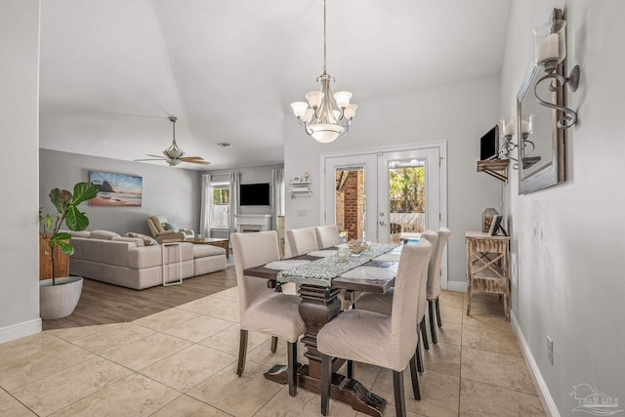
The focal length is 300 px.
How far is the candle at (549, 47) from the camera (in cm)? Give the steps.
Opposite edges: (557, 34), (538, 64)
Actual size ≈ 15.6 cm
Size in pixels = √((557 − 538)² + (64 − 34)²) = 36 px
Depth = focal length × actual size / size in pixels = 300 × 15.6 / 36 = 130.0 cm
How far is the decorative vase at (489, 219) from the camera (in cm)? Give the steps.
Opposite edges: (495, 208), (482, 231)
Actual size ≈ 31.2 cm
Size in pixels = √((495 − 482)² + (231 − 208)²) = 26 px
Depth = focal length × actual size / size in pixels = 300 × 31.2 / 26 = 360.0 cm
